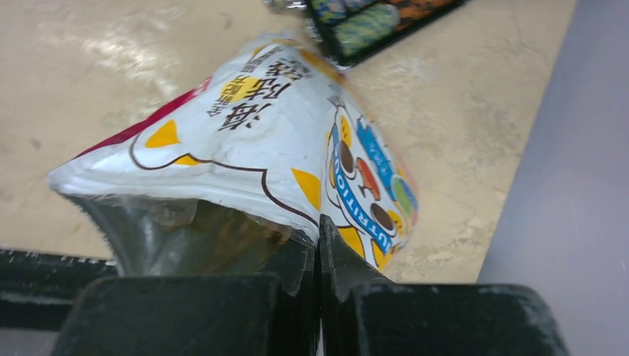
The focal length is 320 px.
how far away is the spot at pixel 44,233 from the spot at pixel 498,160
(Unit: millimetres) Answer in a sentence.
The spot at pixel 44,233 lies at a distance from the spot at pixel 498,160 of about 653 mm.
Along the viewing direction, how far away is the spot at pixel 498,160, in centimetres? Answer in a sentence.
The distance between the lens and the spot at pixel 498,160 is 51.1 cm.
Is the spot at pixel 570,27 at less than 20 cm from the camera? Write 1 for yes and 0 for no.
0
